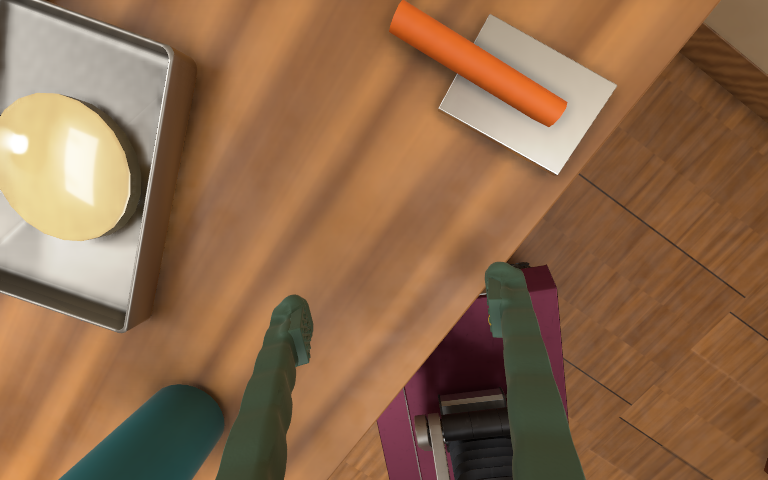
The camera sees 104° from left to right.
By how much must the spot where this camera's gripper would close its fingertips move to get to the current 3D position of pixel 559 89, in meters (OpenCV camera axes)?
(0.090, -0.116, -0.003)

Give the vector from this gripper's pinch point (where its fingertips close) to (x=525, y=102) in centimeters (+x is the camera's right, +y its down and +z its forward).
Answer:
(6.9, -10.7, -0.7)

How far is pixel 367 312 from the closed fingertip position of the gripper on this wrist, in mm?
47

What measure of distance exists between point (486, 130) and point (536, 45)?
0.163 feet

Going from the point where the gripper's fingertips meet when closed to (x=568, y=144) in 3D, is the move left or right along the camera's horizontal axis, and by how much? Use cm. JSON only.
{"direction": "right", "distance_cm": 9.8}

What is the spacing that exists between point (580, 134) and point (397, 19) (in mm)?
117

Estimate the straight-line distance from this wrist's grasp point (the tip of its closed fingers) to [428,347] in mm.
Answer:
65

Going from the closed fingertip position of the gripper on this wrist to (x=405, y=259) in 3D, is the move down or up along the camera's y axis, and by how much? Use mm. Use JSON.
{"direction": "up", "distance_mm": 20}

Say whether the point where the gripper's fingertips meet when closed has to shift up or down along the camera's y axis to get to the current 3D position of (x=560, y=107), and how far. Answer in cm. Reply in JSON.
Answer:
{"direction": "up", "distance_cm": 10.4}

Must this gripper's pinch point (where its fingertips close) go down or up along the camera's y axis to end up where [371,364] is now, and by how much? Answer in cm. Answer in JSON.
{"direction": "down", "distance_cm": 5.7}

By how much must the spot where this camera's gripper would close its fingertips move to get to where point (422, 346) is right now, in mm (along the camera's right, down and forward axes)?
(20, 42, 43)

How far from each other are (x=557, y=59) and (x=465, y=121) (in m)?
0.057

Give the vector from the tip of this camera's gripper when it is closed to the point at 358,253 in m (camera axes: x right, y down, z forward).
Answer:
(-0.024, -0.024, 0.031)

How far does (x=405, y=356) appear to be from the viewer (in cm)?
21.5

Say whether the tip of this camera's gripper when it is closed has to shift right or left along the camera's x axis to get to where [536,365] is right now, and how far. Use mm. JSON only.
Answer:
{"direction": "right", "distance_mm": 36}

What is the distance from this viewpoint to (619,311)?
3.163ft

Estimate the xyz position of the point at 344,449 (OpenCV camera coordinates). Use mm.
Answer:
(-31, 162, 235)

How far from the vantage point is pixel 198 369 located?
8.92 inches

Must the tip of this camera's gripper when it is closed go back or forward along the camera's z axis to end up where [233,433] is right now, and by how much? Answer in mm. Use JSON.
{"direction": "back", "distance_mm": 90}

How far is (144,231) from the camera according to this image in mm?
184
